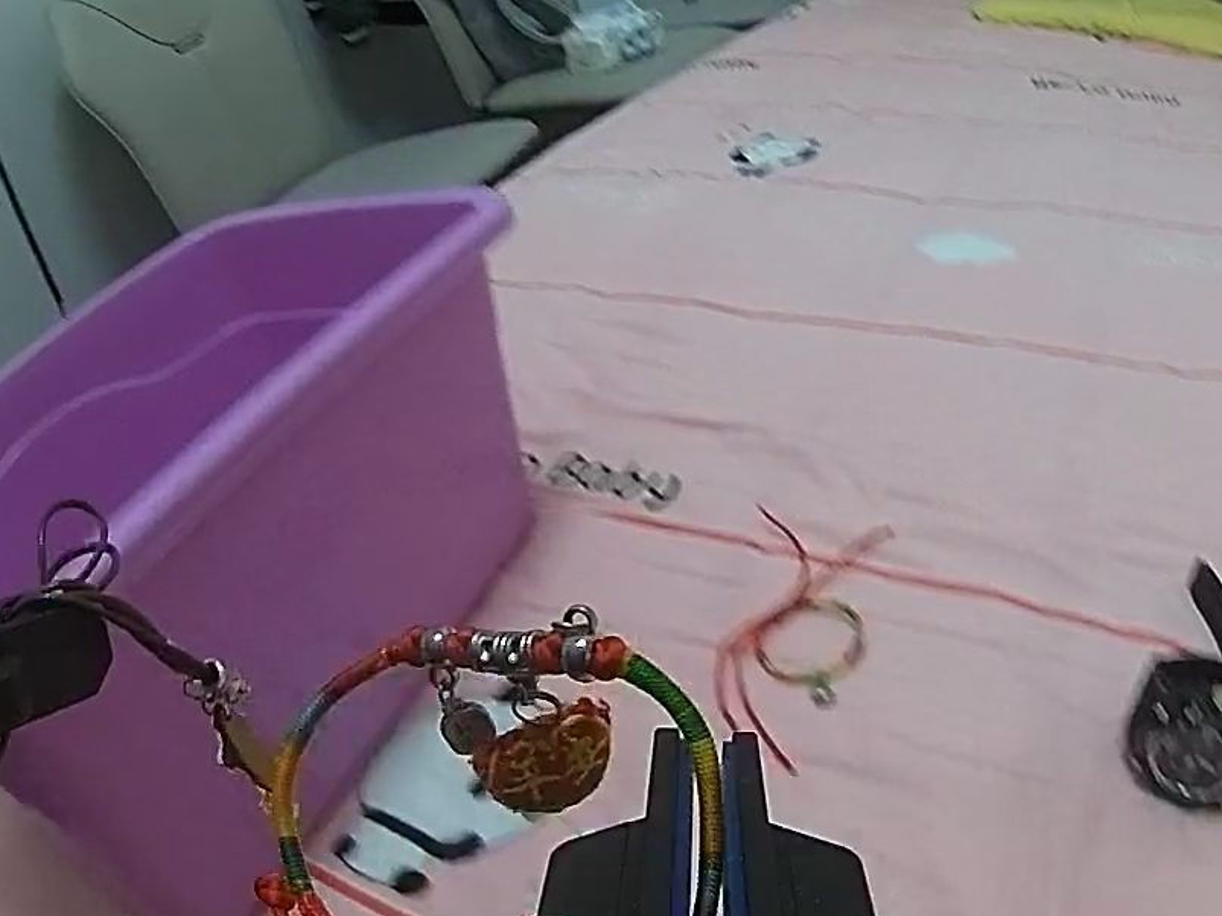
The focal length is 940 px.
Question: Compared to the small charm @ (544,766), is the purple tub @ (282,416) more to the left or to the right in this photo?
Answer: Left

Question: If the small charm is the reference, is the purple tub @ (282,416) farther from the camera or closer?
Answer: Farther

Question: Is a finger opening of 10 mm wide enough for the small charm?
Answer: No

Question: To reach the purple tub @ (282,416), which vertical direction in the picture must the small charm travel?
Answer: Up

